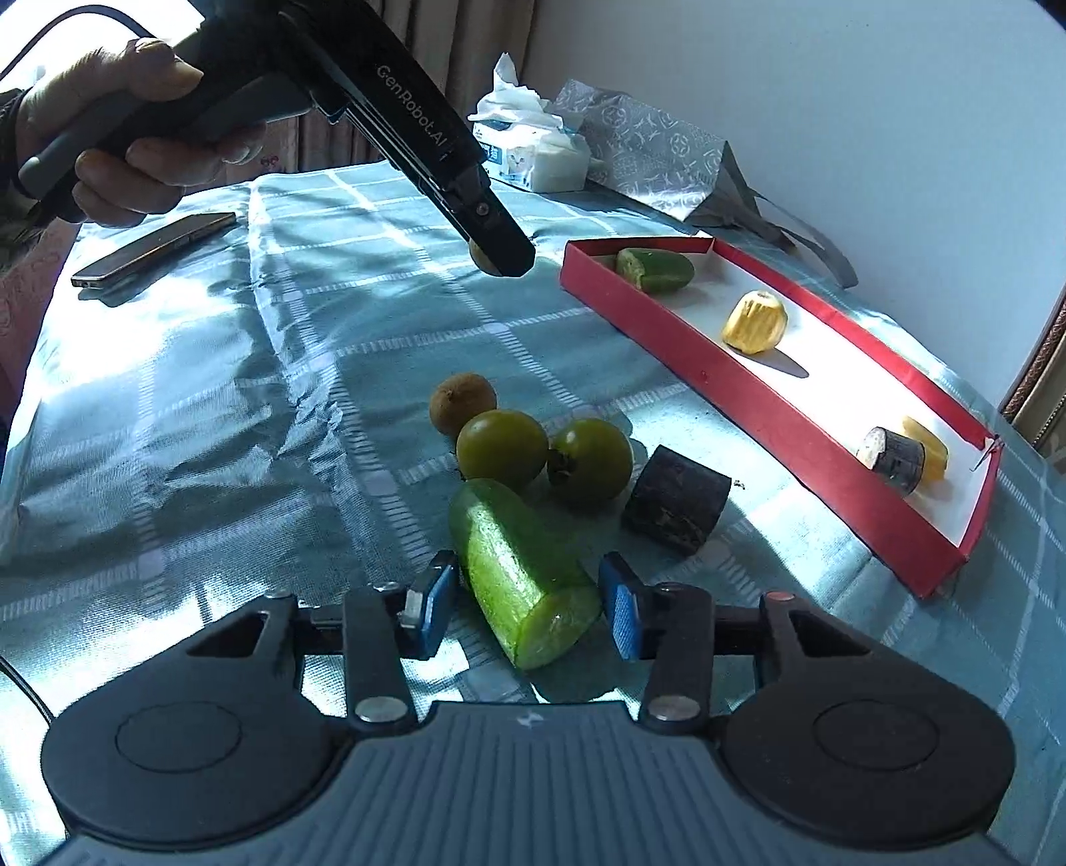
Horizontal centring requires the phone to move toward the right.
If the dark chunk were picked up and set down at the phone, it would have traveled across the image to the left.
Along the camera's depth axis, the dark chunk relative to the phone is closer.
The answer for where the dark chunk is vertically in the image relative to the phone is down.
